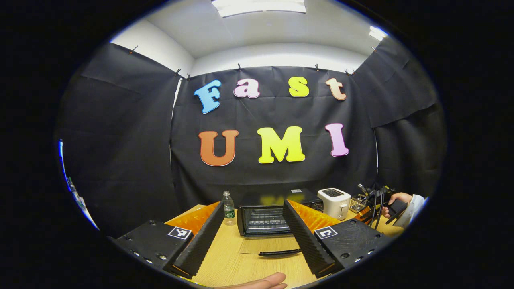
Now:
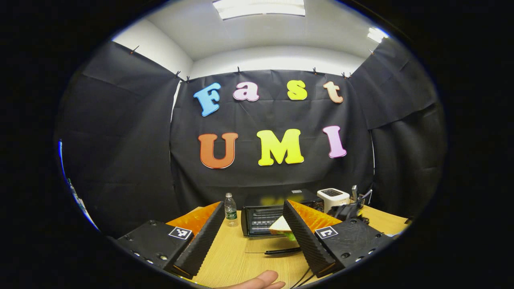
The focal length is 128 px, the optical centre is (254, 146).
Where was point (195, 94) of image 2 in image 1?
[195, 92]
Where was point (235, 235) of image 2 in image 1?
[232, 235]
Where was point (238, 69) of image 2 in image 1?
[239, 66]
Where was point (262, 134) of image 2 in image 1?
[263, 131]
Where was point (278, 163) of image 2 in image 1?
[279, 161]
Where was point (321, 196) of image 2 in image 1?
[322, 196]
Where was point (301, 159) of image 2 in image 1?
[302, 158]
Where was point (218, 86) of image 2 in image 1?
[218, 84]
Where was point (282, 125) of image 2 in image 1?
[284, 122]
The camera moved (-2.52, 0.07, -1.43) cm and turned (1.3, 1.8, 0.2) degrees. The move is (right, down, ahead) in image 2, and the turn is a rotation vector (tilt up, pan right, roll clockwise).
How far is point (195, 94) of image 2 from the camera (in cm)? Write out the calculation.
Match in image 1: (195, 92)
Lens distortion: too large to triangulate
Depth ~ 96.9 cm
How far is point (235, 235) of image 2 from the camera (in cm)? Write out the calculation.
Match in image 1: (232, 235)
Lens distortion: too large to triangulate
Depth ~ 43.3 cm
